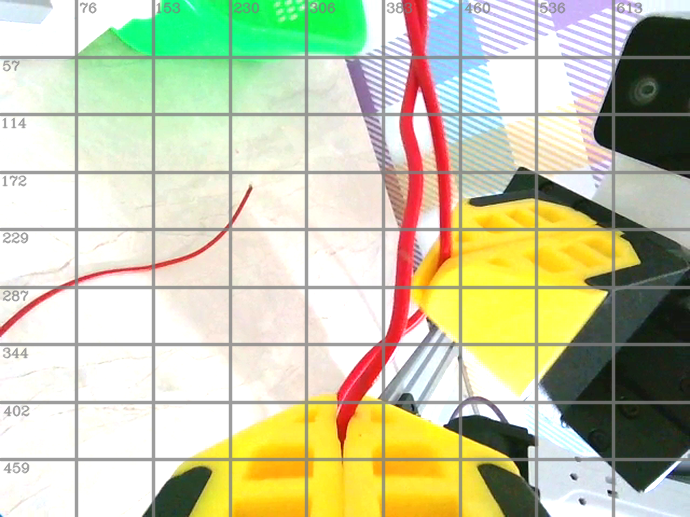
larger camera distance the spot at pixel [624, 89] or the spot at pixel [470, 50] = the spot at pixel [470, 50]
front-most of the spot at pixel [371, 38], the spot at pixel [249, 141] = the spot at pixel [249, 141]
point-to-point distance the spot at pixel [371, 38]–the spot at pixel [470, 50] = 15.4 cm
